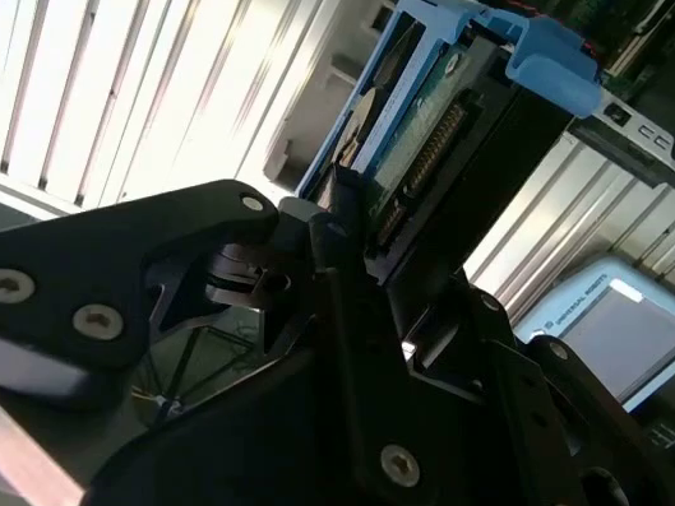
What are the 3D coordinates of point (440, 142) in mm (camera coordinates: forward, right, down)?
(113, 23, -25)

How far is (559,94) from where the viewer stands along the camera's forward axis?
9.7 centimetres

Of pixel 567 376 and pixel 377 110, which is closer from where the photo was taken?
pixel 567 376

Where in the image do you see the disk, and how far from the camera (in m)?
(426, 125), 0.125 m

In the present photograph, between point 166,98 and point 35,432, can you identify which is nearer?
point 35,432

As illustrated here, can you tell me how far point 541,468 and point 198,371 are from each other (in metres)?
1.73

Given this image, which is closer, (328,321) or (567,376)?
(328,321)

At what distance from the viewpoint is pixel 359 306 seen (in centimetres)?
9.0

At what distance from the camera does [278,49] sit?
480mm

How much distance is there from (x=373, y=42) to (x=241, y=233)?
0.41 metres

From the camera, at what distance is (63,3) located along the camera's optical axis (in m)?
0.46

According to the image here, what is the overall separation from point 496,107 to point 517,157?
11mm

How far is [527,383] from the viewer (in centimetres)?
9.1

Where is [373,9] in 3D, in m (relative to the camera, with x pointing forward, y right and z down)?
(0.421, 0.030, -0.205)

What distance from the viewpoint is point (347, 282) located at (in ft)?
0.32

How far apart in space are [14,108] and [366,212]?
52.0cm

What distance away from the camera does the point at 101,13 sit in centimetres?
46.8

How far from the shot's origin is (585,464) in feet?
0.31
